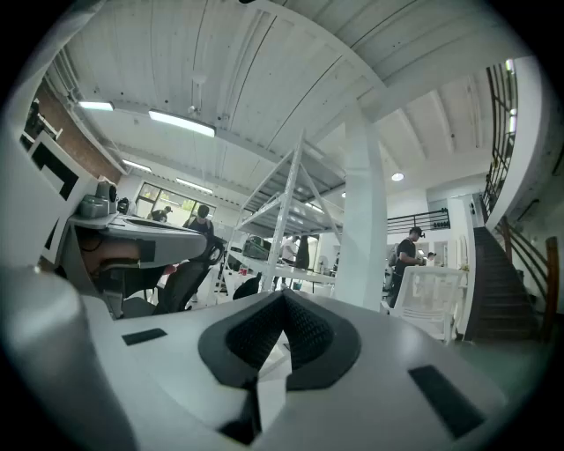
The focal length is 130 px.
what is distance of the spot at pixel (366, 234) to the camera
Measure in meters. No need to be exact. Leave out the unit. 0.70
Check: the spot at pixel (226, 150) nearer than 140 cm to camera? No
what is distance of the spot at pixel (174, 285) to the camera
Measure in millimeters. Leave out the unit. 425
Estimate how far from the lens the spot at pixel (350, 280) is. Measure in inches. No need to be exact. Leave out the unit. 27
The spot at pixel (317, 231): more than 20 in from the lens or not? Yes
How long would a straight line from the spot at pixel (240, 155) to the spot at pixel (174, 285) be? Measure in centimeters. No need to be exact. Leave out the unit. 262
